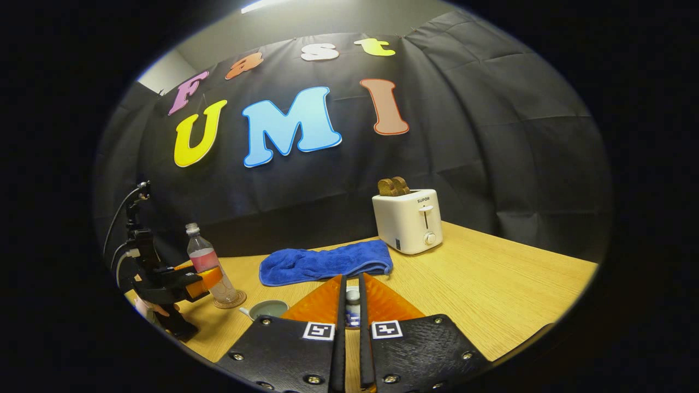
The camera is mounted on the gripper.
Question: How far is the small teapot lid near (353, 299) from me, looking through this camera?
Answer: From where the picture was taken, the small teapot lid near (353, 299) is about 4 in away.

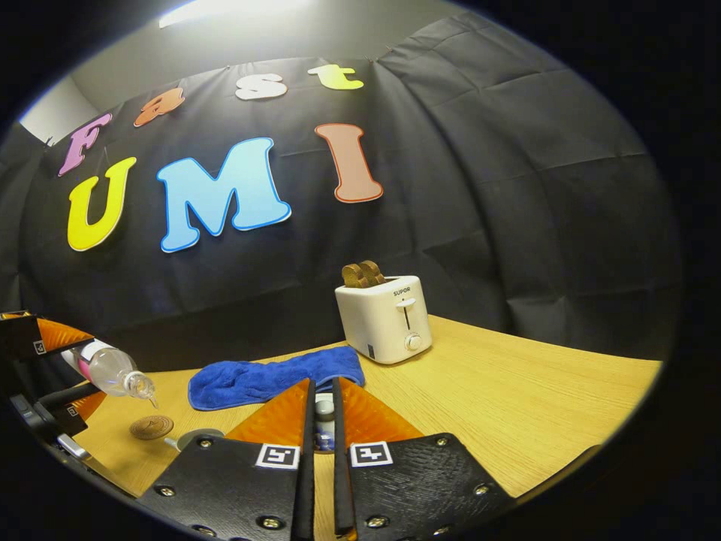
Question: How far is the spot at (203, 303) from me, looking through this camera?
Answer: From where the picture was taken, the spot at (203, 303) is about 21 in away.

